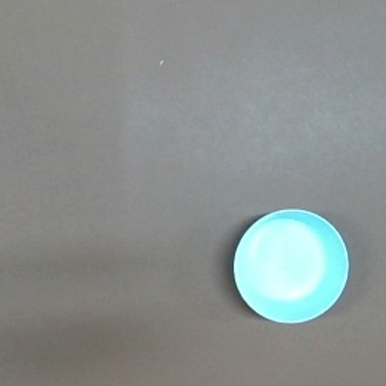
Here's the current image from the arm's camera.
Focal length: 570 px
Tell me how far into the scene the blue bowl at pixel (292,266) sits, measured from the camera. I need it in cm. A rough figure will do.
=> 64 centimeters.
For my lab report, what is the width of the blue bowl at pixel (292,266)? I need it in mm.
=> 124 millimeters.
